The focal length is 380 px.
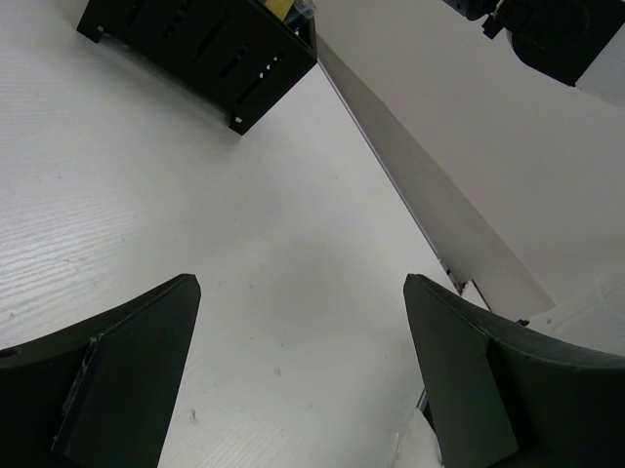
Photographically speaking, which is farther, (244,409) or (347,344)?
(347,344)

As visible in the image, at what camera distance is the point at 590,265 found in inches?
26.87

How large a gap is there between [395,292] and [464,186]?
0.306 meters

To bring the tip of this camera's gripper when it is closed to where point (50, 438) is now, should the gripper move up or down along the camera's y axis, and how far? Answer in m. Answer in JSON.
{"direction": "down", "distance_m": 0.019}

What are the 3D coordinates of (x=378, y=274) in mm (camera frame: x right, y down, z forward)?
(90, 49, 545)

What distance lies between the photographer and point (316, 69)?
2.341ft

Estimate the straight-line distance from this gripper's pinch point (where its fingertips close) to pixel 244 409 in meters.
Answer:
0.202

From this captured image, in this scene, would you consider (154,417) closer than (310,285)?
Yes

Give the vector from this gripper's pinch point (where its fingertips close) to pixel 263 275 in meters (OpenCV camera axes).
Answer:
(-0.046, 0.019, 0.234)

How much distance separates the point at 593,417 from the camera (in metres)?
0.053

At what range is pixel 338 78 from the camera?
78.2 cm

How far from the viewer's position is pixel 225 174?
1.340ft

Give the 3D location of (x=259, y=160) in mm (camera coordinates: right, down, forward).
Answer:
(-68, -96, 462)

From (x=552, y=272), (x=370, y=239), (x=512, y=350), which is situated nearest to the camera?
(x=512, y=350)

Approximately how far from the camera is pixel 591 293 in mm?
407

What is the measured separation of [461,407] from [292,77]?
0.374 metres

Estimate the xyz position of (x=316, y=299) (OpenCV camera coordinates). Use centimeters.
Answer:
(0.2, 6.7, 42.6)

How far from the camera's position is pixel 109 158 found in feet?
1.035

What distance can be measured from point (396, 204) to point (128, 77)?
480 millimetres

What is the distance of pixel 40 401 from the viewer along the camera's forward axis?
6.4cm

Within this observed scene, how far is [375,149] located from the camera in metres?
0.791

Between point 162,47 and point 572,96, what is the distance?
0.629m

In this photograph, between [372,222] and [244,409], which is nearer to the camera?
[244,409]

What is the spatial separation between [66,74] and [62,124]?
0.056 metres

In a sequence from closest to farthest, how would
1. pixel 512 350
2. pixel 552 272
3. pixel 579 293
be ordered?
1. pixel 512 350
2. pixel 579 293
3. pixel 552 272

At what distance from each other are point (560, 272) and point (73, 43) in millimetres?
806

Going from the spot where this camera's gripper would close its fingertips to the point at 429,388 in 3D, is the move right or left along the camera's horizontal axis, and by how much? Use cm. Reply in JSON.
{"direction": "right", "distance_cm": 4.2}
